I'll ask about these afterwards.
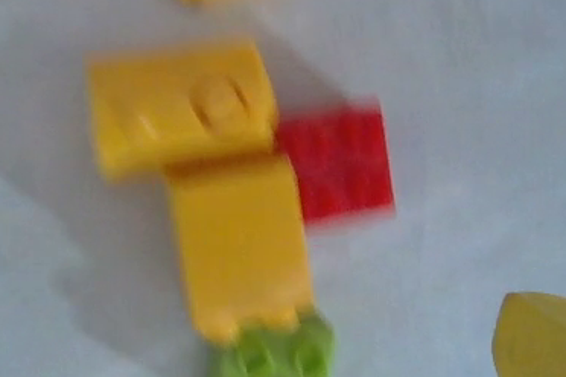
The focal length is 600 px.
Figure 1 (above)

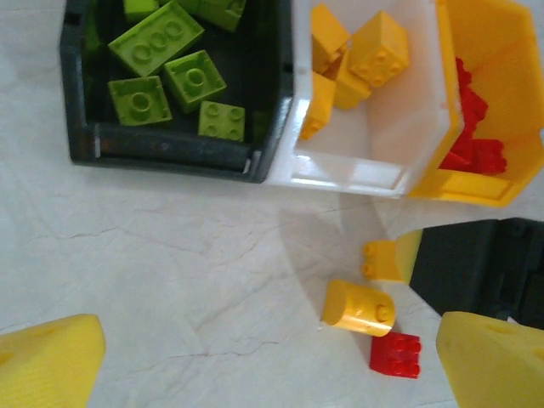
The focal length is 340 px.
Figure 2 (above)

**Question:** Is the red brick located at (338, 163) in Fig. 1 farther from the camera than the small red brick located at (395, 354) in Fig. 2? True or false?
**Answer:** false

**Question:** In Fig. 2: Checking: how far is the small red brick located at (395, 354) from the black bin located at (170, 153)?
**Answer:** around 8.5in

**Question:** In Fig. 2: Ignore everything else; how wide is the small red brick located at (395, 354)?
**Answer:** around 1.4in

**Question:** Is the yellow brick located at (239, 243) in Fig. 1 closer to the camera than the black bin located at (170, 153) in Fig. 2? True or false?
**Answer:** true

